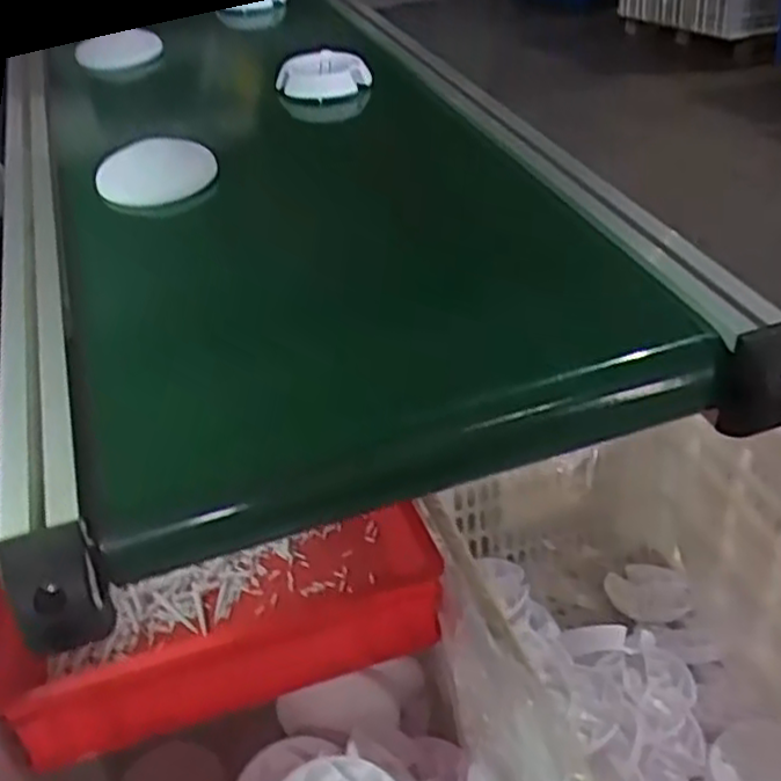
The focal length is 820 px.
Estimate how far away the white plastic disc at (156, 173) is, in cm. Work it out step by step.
Opposite edges: (94, 182), (218, 166)
Real size ≈ 11.5 cm
Size in the image = √((218 − 94)² + (182 − 166)²) = 125 px
Distance from the camera = focal length × real size / size in the image = 820 × 11.5 / 125 = 75.4 cm
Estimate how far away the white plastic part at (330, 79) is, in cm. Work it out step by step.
Opposite edges: (275, 87), (369, 70)
Real size ≈ 10.7 cm
Size in the image = √((369 − 275)² + (87 − 70)²) = 96 px
Distance from the camera = focal length × real size / size in the image = 820 × 10.7 / 96 = 91.4 cm
